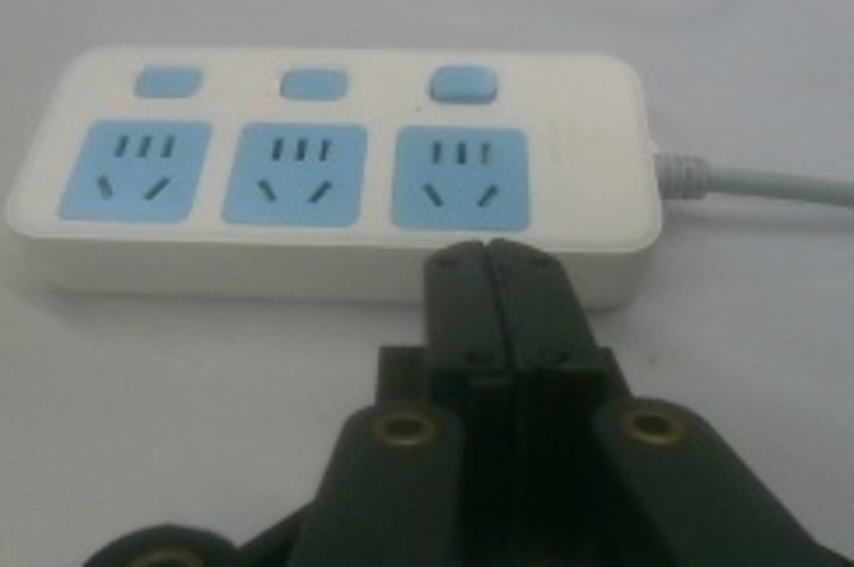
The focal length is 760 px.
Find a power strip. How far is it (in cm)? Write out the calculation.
Pixel: (243, 173)
Edges: (27, 165), (653, 182)
Span in the image = √((653 - 27)² + (182 - 165)²) = 626 px
Real span ≈ 16.3 cm
Depth = focal length · real span / span in the image = 760 · 16.3 / 626 = 19.8 cm
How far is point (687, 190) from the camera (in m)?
0.210
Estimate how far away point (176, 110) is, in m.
0.210
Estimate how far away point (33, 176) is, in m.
0.198
